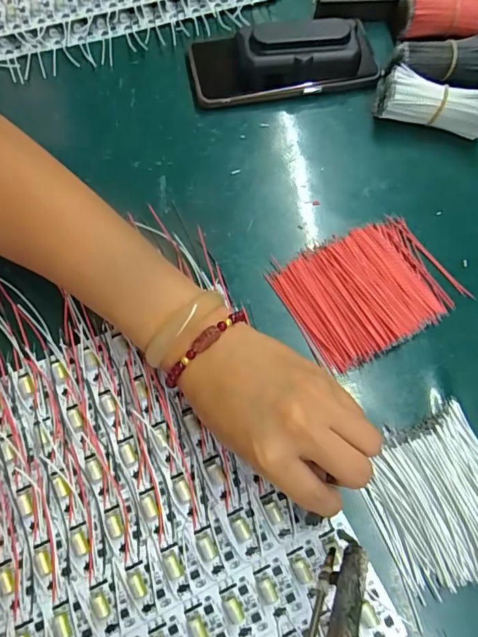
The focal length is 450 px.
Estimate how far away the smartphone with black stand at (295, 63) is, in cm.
39.3
